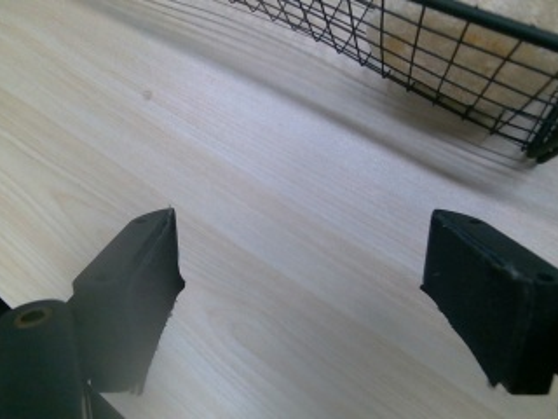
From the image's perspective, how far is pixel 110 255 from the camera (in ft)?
0.246

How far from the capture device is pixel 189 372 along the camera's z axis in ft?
0.613

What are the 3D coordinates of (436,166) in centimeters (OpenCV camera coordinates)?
(6.9, -1.9, 16.9)

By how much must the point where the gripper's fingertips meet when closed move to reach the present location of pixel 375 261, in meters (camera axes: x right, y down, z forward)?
(0.038, 0.017, 0.058)

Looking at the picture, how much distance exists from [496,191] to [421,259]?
42mm

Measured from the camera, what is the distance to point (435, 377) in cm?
15.9

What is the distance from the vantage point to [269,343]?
178 mm

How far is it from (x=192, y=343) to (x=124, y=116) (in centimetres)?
13.2

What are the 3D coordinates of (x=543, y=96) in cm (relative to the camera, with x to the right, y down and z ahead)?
(10.9, -4.7, 15.9)

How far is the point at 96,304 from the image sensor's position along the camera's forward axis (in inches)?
2.56

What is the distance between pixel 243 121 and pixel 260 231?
0.058 meters

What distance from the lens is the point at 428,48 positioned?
17.1 centimetres

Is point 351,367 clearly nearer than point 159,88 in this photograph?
Yes

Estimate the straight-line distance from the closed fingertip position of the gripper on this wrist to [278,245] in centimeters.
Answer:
7.1

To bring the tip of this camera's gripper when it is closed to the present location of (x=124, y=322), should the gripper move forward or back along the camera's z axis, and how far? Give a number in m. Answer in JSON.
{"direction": "back", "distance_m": 0.045}

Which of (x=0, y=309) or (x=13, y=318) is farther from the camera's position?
(x=0, y=309)

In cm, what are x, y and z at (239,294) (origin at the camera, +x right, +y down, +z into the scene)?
(-1.9, 4.1, 18.5)

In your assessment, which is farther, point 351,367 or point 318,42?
point 318,42

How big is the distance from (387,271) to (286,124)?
0.085 meters

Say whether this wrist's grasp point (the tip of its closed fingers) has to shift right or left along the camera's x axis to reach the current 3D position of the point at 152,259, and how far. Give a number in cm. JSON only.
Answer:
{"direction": "left", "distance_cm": 3.2}

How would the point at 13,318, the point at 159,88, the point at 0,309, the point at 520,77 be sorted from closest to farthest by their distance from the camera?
the point at 13,318 → the point at 520,77 → the point at 159,88 → the point at 0,309

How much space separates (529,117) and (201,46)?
0.162 metres

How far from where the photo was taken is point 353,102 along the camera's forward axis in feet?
0.595

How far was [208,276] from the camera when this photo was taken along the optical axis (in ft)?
0.624

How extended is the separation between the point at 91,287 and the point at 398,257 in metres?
0.134

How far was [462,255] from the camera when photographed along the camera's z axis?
0.083 m

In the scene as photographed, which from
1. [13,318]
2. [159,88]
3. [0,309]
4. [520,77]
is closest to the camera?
[13,318]
